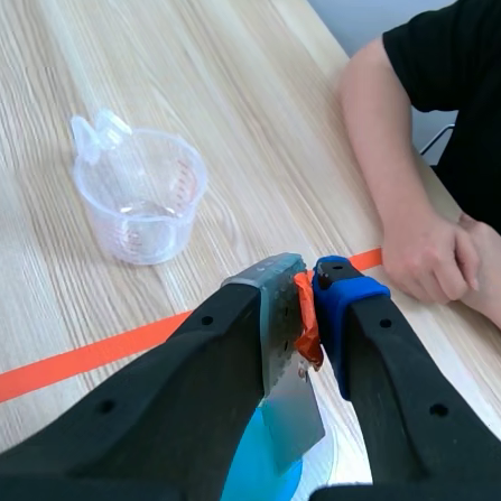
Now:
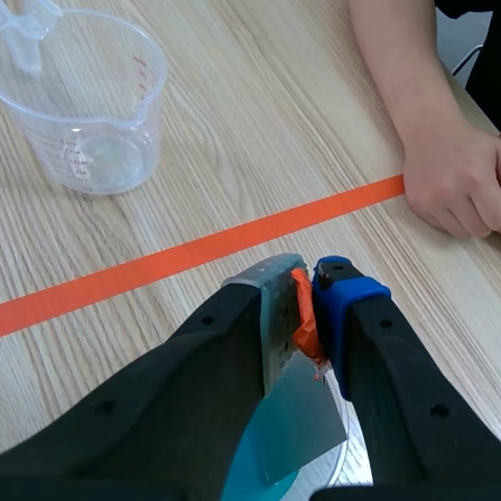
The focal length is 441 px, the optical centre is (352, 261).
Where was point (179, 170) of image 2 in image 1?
[203, 243]
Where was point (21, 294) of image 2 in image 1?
[82, 344]
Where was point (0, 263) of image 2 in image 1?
[66, 319]
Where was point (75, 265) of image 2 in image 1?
[123, 321]
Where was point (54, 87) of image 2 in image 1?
[112, 180]
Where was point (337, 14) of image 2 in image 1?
[331, 107]
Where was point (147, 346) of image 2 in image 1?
hidden
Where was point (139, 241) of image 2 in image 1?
[172, 302]
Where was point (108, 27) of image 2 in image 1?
[162, 141]
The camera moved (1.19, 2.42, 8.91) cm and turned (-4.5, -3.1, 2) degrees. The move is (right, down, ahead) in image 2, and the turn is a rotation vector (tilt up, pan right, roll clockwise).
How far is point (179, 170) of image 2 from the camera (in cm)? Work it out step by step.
Match in image 1: (203, 243)
Lens distortion: small
With the camera's turn undone = (203, 243) rotated by (4.5, 3.1, -2) degrees = (227, 213)
Disparity in x = 227 - 179 = 48 px
Pixels from centre = 227 - 352 = -125 px
Depth = (focal length · move right - pixels from centre · move ahead) / disparity = (441 · 1.19 - (-125) · 8.91) / 48 = (524.79 - (-1113.75)) / 48 = 1638.54 / 48 = 34.1 cm
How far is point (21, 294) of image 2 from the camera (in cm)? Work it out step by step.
Match in image 1: (82, 344)
Lens distortion: too large to triangulate
Depth ≈ 26.2 cm
